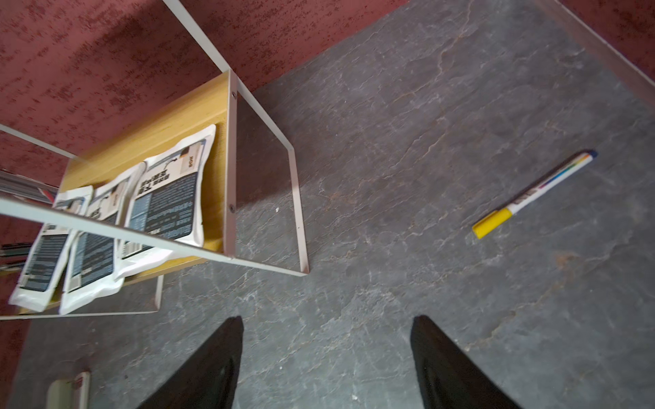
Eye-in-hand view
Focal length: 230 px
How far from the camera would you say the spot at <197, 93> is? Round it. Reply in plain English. Looks like 27 cm.
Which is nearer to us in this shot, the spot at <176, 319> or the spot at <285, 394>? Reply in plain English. The spot at <285, 394> is in front.
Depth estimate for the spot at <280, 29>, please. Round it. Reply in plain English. 44 cm or so.
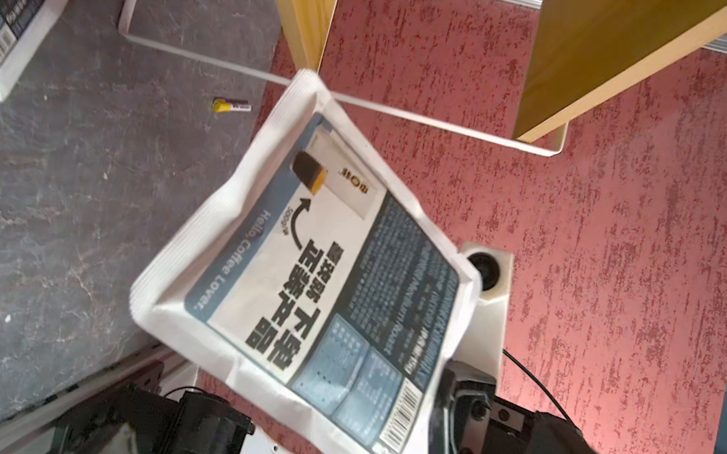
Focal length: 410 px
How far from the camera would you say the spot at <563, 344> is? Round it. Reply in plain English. Looks like 81 cm.
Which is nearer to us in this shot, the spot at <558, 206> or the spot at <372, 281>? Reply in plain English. The spot at <372, 281> is in front.
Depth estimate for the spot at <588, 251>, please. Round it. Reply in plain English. 81 cm or so.
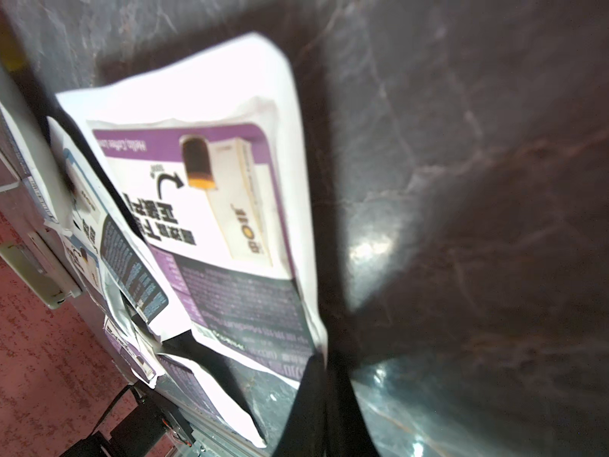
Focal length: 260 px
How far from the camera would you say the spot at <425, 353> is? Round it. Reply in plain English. Looks like 7 cm.
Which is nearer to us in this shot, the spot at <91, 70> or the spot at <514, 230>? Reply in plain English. The spot at <514, 230> is in front.
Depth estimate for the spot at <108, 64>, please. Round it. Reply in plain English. 9 cm or so.
